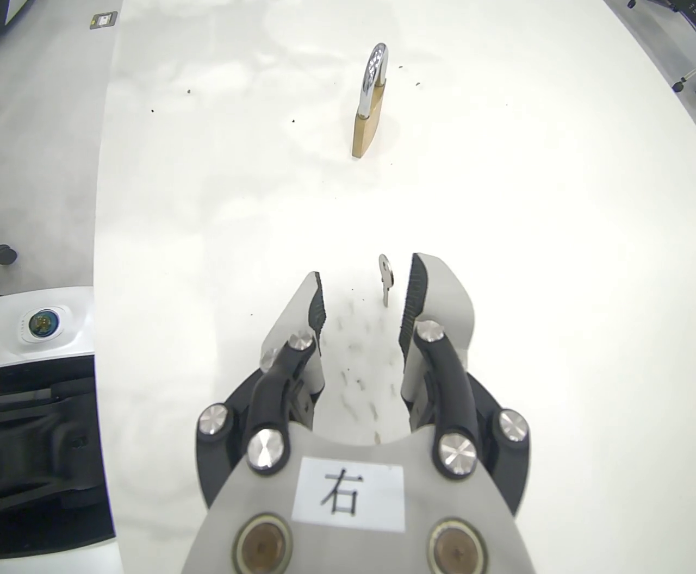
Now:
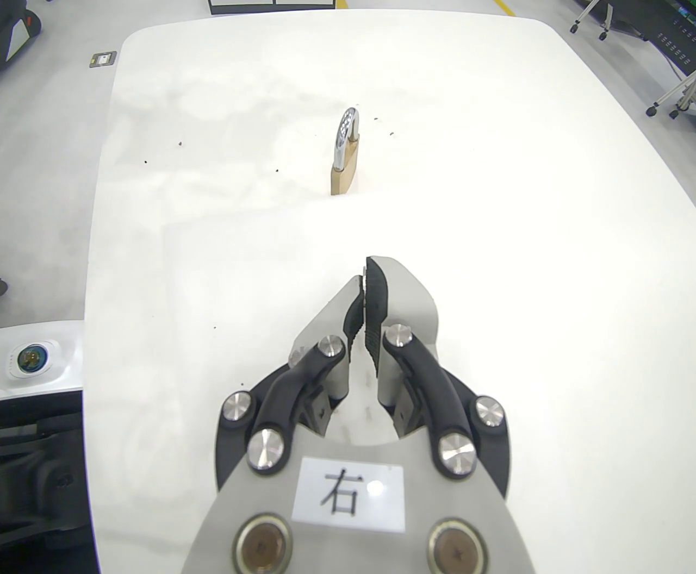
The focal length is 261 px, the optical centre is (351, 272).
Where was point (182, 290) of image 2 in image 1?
[195, 262]
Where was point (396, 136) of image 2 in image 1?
[426, 89]
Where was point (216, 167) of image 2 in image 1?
[226, 125]
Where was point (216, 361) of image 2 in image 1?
[233, 337]
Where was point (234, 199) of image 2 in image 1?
[246, 161]
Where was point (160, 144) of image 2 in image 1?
[163, 101]
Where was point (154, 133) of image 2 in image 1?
[157, 90]
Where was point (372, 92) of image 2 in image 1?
[398, 38]
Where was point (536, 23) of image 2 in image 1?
out of view
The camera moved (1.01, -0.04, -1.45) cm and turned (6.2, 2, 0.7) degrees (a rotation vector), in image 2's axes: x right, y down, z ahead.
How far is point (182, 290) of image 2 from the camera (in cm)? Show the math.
Same point in image 1: (195, 262)
Lens distortion: small
Without the rotation = (195, 262) rotated by (-6.2, -2, -0.7) degrees = (182, 292)
Shift in y = 292 - 290 = 2 px, too small to triangulate
Depth: about 17.4 cm
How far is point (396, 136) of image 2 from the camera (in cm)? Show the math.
Same point in image 1: (426, 89)
Lens distortion: small
Without the rotation = (426, 89) rotated by (-6.2, -2, -0.7) degrees = (410, 129)
Shift in x = 410 - 396 = 14 px
Pixels from centre = 410 - 351 = 59 px
Depth = (focal length * move right - pixels from centre * move ahead) / shift = (261 * 1.01 - 59 * (-1.45)) / 14 = (263.61 - (-85.55)) / 14 = 349.16 / 14 = 24.9 cm
